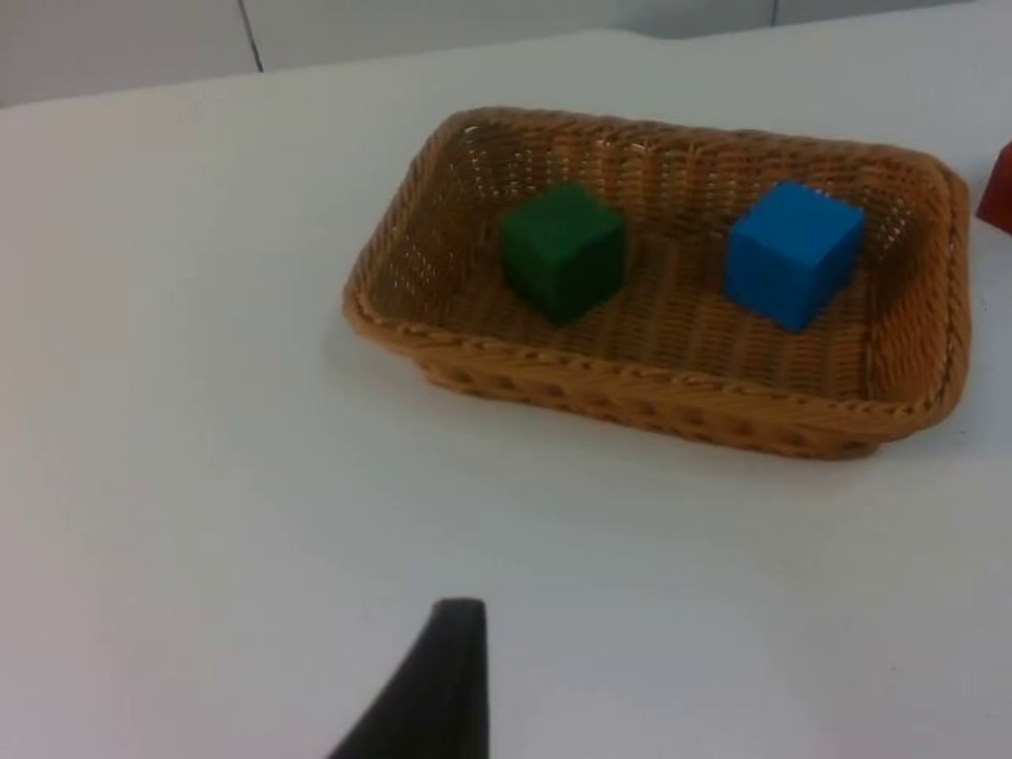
Q: If you set the basket located at (669,356) next to the green cube located at (563,237) on a table, which would be smaller?
A: the green cube
Q: quick one: does the green cube located at (563,237) move right or left to get to the blue cube located at (792,249)?
A: right
Q: The green cube located at (563,237) stays where it is. Does the basket located at (669,356) need to move up or down in the image to get there?
A: up
Q: Along the camera's axes, how far is it from the basket located at (669,356) to the blue cube located at (792,249) in each of left/right, up/down and forward/back? Roughly is fine.
A: right 2 inches; up 2 inches; back 1 inch
